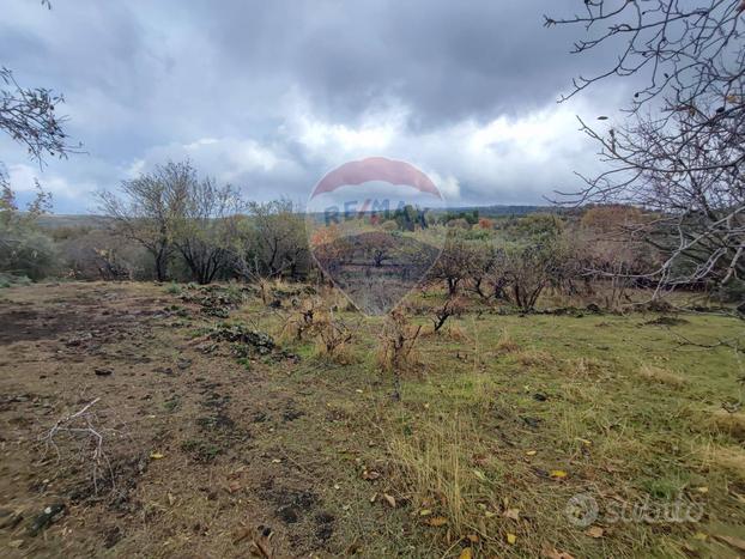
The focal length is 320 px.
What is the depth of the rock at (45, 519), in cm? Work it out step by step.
Edge pixels: (28, 533), (65, 504)
Actual span ≈ 23.8 cm
Span in pixels = √((65 - 28)² + (533 - 504)²) = 47 px
Distance from the camera = focal length × actual span / span in pixels = 320 × 23.8 / 47 = 162.0 cm
